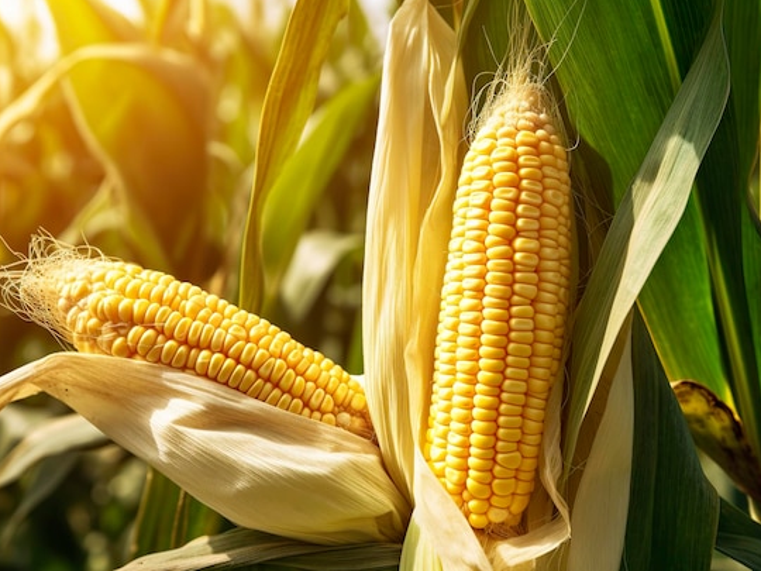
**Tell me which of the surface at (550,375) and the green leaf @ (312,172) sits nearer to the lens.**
The surface at (550,375) is closest.

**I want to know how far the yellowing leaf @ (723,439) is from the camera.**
About 20.3 in from the camera.

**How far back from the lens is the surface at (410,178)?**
About 18.6 in.

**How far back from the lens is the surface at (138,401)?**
The camera is 18.0 in from the surface at (138,401).

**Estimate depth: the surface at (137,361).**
Roughly 18.0 in.

